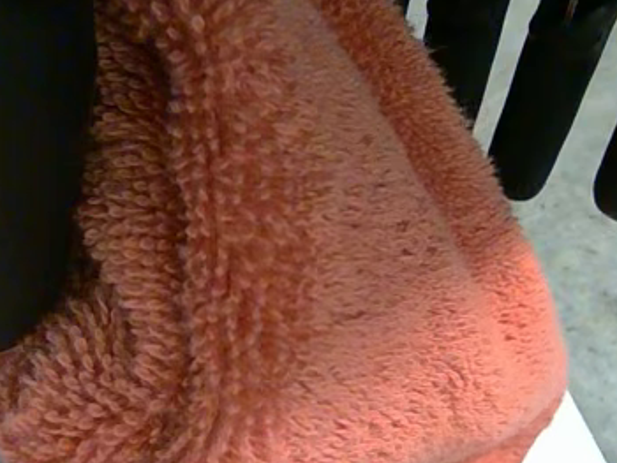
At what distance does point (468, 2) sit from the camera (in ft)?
0.429

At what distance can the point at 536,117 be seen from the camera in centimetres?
13.8

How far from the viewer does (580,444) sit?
0.472 meters

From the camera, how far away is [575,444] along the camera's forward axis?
0.465 meters

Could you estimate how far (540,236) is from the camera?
1.847ft

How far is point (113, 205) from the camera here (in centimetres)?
8.1
